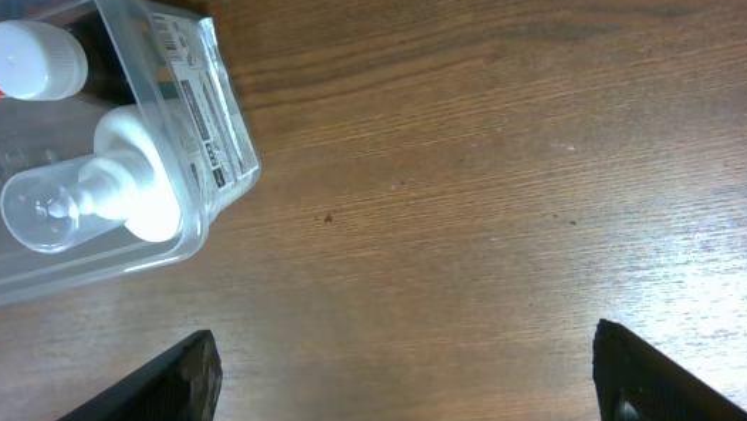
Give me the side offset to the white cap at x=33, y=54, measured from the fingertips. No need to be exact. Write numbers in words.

Left: fourteen centimetres.

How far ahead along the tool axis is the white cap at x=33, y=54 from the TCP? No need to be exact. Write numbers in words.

Eleven centimetres.

